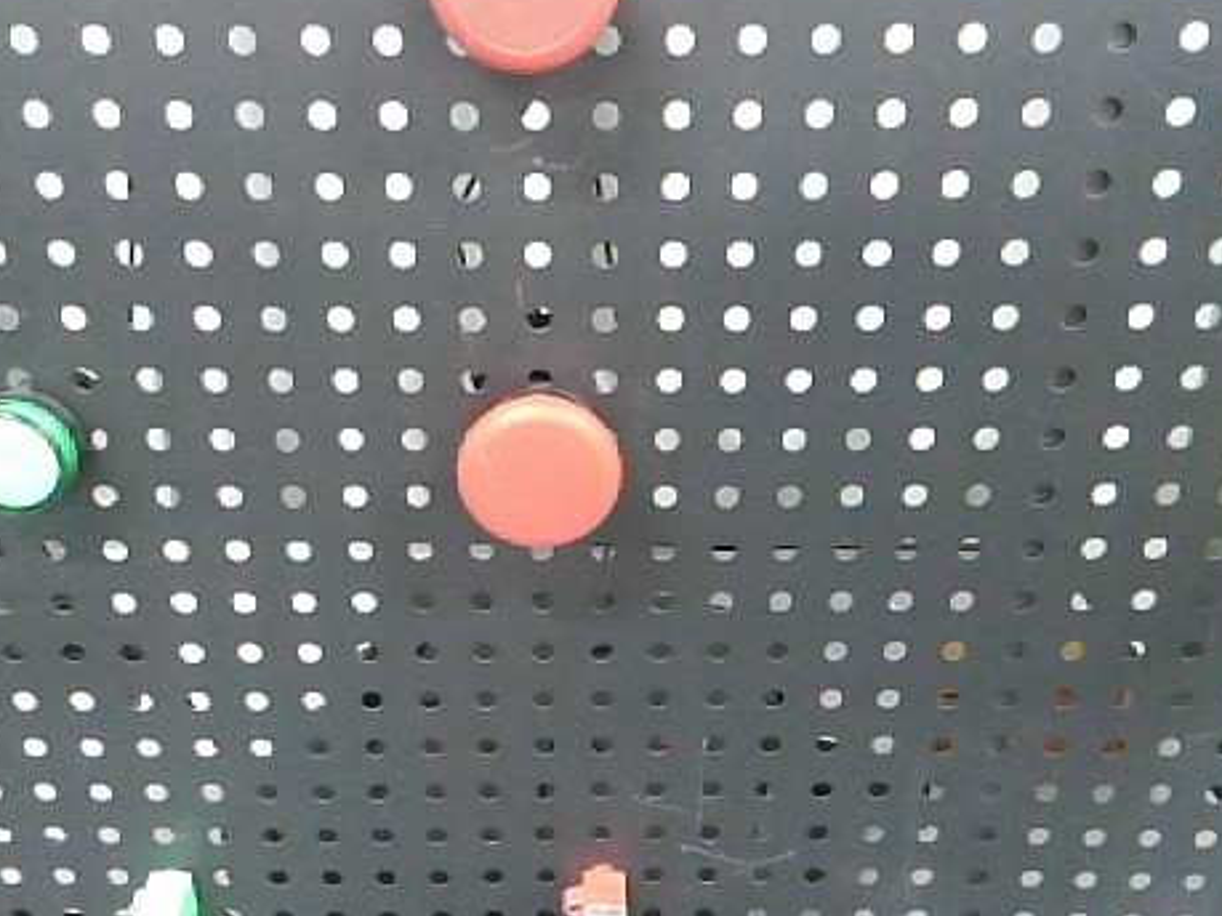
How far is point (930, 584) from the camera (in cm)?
34.4
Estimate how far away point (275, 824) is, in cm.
37.9
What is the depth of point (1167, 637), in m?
0.352
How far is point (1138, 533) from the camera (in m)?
0.340
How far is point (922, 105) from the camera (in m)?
0.292
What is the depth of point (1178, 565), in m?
0.344
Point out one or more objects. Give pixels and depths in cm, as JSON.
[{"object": "green round button", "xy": [14, 451], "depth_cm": 31.6}]
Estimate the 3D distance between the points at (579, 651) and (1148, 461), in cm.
15.4
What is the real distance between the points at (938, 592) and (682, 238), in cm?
11.8
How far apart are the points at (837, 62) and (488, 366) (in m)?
0.105
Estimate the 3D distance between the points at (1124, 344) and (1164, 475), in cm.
3.9
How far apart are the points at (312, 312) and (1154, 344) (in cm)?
20.2
